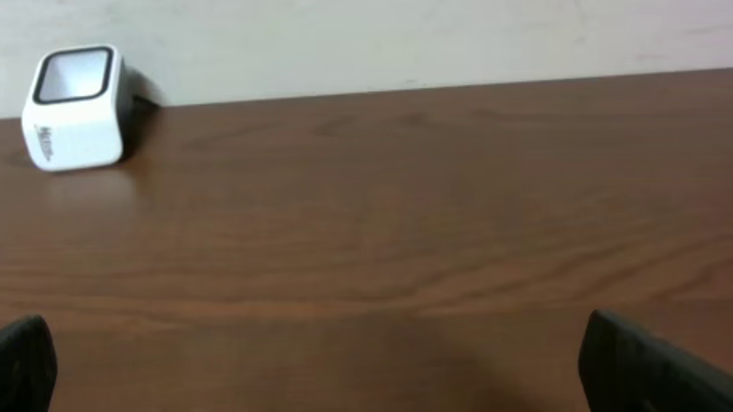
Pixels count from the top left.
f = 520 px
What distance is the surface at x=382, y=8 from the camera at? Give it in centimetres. About 54.2 cm from the camera.
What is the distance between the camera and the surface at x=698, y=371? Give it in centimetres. The depth is 7.9 cm.
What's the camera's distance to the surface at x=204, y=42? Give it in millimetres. Estimated at 547 mm.
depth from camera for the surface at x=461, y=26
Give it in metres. The depth is 0.561 m.
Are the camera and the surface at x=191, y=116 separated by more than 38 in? No.
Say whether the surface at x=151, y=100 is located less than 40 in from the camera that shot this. Yes.
